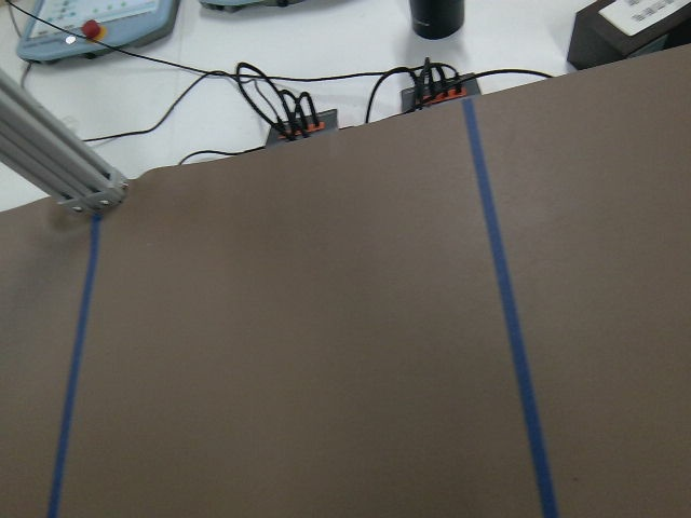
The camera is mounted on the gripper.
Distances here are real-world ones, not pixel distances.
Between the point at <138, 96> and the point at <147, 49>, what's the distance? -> about 98 mm
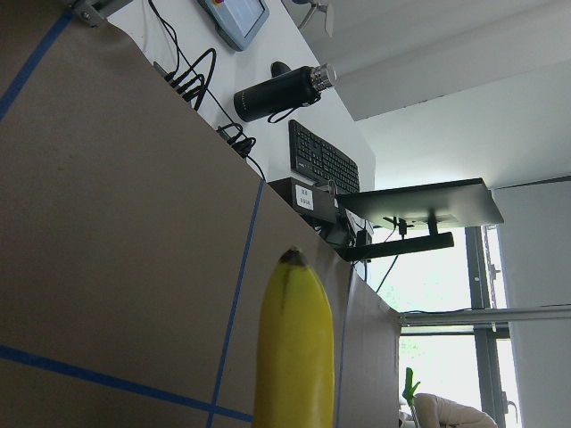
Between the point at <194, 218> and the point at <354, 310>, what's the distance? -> about 582 mm
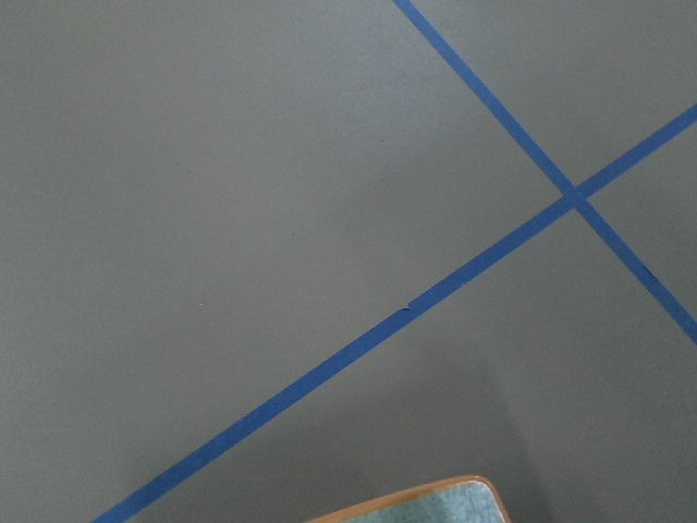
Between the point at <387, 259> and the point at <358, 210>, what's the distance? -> about 38 mm
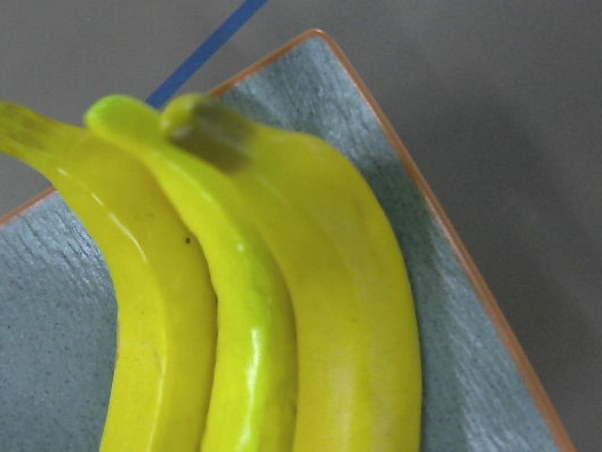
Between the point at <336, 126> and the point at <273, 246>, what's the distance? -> about 65 mm
